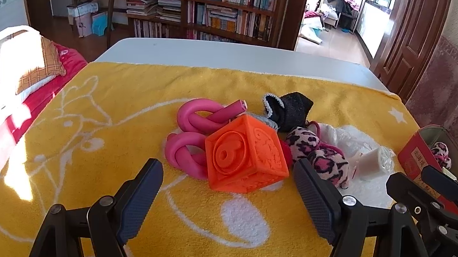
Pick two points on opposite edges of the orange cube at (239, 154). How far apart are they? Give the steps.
True size ~ 7.4 cm
Edges: (206, 165), (280, 143)
Size in pixels = sqrt((280 - 206)**2 + (165 - 143)**2) = 77 px
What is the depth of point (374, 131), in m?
0.28
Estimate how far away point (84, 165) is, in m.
0.18
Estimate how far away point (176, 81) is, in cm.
33.6
